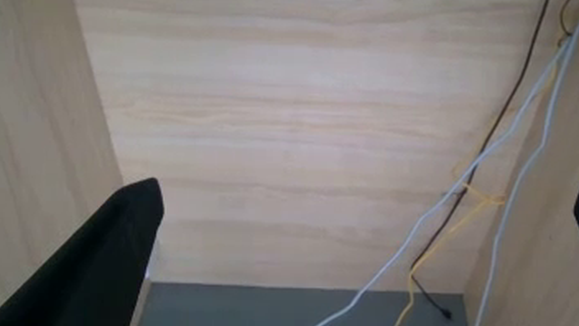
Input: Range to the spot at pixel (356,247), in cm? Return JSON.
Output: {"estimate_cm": 117.2}
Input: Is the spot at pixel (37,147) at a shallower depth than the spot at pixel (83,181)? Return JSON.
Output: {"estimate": true}
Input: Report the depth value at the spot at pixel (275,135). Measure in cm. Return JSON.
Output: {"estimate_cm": 100.0}
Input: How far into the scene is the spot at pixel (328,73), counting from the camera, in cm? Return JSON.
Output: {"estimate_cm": 91.7}
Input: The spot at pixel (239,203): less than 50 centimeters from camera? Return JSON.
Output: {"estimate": false}
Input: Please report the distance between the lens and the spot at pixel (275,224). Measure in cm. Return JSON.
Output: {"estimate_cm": 114.5}
